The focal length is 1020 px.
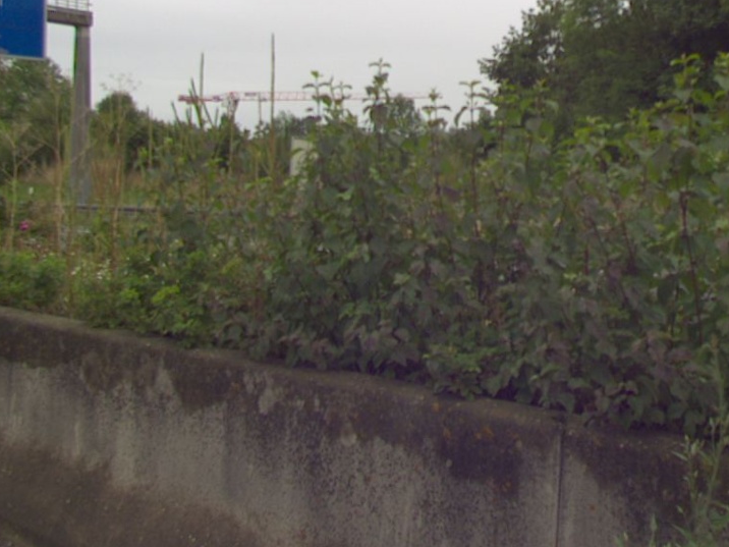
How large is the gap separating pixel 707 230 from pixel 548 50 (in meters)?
40.5

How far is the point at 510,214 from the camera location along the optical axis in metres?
3.36

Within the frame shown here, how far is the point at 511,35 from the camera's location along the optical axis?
1747 inches

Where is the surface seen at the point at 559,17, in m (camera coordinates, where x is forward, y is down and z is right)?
(41.79, -10.51, 8.34)

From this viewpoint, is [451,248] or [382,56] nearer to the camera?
[451,248]

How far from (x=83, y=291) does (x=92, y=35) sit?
42.2m

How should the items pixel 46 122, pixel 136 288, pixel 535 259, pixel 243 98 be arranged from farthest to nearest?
pixel 46 122, pixel 136 288, pixel 243 98, pixel 535 259

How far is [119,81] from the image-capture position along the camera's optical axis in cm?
702

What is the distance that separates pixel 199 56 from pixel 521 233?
2290mm

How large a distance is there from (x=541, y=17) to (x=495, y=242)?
131ft

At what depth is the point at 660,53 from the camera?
3529 cm

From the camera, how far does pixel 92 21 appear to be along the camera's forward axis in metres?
44.7

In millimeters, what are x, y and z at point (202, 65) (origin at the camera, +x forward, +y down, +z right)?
(4913, -983, -781)

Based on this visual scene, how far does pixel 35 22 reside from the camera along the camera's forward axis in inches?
1679

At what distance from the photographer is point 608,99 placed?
111ft

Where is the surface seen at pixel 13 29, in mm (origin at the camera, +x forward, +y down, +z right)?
(42037, -9852, -14368)

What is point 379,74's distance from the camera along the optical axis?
12.3ft

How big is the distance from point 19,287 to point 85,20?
138 ft

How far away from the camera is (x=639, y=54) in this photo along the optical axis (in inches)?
1388

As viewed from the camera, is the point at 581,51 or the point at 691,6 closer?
the point at 691,6

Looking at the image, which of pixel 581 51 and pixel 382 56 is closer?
pixel 382 56

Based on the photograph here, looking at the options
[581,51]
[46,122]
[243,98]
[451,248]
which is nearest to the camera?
[451,248]

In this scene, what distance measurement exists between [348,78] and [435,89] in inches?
19.1
